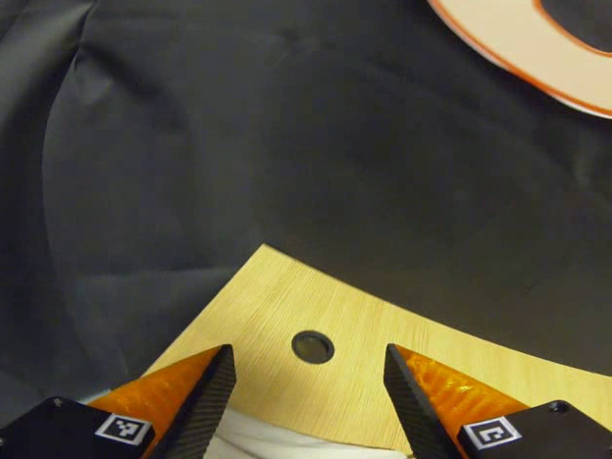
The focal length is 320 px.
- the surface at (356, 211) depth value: 37.2 cm
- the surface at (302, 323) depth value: 41.7 cm
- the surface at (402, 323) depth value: 45.7 cm
